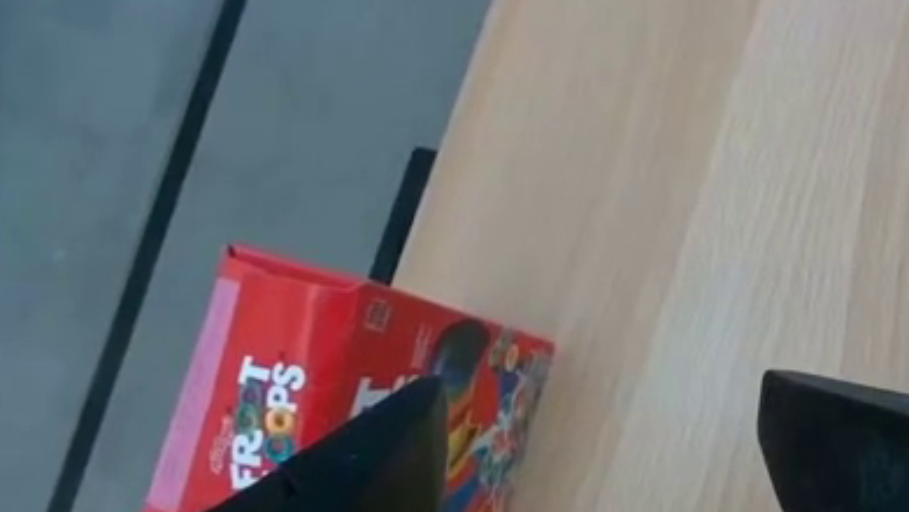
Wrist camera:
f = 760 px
### Lateral offset, tool tip to the red box at pixel [315, 340]? Round it.
Left: 6 centimetres.

### tcp to the red box at pixel [315, 340] along the approach axis, how far
Round it.
About 5 centimetres.

